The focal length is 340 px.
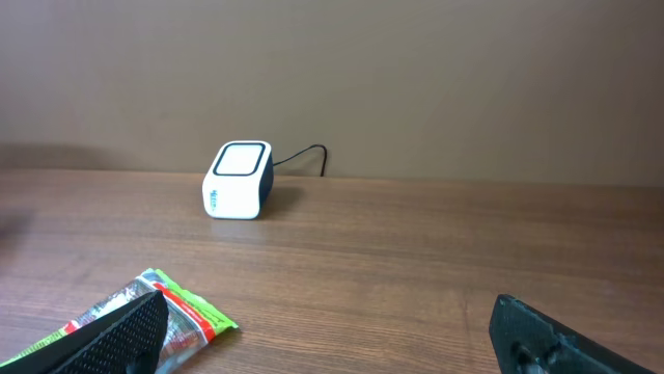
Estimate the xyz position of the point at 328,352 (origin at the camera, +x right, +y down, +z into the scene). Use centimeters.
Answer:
(0.0, 14.8, 29.7)

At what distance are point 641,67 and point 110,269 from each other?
0.777m

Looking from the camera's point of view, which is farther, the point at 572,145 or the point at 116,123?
the point at 116,123

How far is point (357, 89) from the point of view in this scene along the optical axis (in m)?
0.568

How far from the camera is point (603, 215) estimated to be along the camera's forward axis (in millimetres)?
482

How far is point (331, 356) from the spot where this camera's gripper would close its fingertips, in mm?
228

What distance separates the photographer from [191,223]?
0.509 m

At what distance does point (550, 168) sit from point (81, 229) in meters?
0.763

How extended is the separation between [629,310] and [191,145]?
27.42 inches

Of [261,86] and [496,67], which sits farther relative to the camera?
[261,86]

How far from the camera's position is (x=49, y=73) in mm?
658

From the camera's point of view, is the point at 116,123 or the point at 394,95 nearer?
the point at 394,95

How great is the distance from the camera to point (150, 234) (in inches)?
19.15

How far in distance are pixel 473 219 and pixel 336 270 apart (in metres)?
0.224

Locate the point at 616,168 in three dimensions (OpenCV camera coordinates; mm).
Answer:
(475, -28, 550)

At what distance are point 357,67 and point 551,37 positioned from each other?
0.939 feet

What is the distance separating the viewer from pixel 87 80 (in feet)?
2.133

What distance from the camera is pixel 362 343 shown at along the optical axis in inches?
11.95

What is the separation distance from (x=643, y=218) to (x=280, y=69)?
0.590m

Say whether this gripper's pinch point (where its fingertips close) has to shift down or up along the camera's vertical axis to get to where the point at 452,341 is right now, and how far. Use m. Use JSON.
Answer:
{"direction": "down", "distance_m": 0.105}

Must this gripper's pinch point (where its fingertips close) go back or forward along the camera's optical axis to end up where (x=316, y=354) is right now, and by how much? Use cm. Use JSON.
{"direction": "forward", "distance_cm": 20.0}

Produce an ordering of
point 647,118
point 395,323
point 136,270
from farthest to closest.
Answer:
1. point 647,118
2. point 136,270
3. point 395,323

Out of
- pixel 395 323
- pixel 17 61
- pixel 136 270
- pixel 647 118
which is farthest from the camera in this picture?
pixel 17 61

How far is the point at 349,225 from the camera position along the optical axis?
0.484 m

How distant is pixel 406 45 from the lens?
52.3 cm

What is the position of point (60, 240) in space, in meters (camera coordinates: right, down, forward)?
(-0.388, 0.079, 0.483)

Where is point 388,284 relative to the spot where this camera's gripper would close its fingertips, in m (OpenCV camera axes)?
(0.066, 0.074, 0.278)
